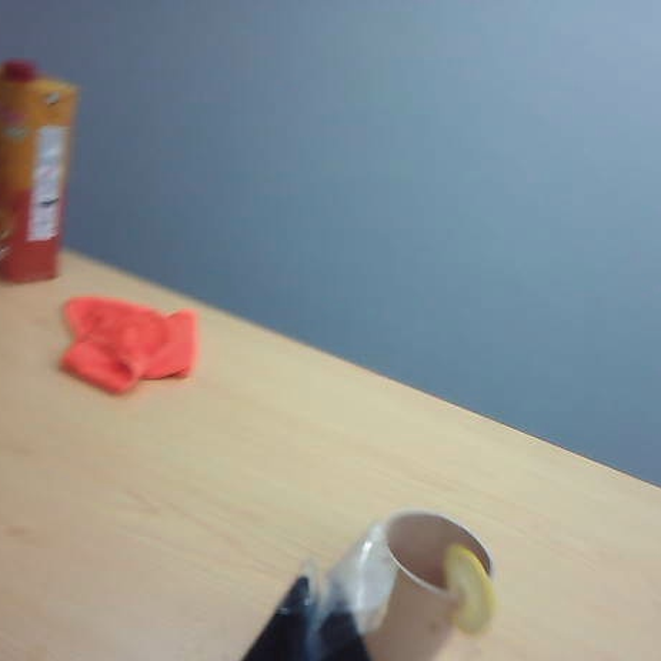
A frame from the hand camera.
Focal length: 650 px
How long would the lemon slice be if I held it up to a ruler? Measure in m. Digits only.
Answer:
0.052
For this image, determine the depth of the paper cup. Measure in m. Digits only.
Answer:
0.400
